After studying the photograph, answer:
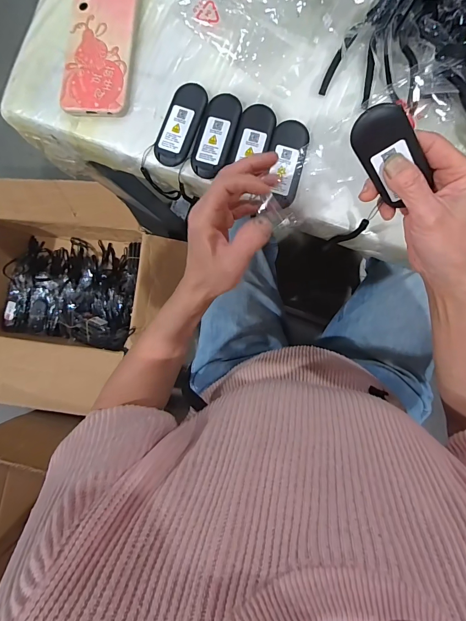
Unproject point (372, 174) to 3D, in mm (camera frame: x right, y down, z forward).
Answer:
(110, -108, 241)

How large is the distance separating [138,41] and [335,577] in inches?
19.71

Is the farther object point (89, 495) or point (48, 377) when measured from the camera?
point (48, 377)

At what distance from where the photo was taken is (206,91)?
1.129 feet

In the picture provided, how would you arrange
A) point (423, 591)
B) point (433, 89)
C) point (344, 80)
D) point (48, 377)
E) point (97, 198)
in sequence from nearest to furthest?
point (423, 591) → point (433, 89) → point (344, 80) → point (97, 198) → point (48, 377)

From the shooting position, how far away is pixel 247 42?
1.101ft

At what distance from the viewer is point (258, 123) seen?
1.096ft

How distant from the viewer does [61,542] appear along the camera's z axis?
198 mm

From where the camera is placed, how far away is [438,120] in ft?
1.06

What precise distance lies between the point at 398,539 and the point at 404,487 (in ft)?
0.14

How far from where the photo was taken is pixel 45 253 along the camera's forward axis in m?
1.07

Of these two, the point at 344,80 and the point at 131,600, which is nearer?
the point at 131,600

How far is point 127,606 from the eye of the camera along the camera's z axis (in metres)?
0.18

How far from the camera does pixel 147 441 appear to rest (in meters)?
0.28

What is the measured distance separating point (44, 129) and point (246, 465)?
1.411 ft

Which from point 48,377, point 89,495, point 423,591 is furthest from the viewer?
point 48,377

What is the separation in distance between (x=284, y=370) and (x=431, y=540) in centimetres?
25.1

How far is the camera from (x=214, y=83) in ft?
1.13

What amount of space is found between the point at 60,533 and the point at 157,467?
65 millimetres

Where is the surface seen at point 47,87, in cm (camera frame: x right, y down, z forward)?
(-21.9, -26.7, 37.4)

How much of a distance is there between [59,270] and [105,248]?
0.15 m

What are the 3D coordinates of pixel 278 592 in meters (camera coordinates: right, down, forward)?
(0.022, 0.132, 0.172)

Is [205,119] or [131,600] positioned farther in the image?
[205,119]
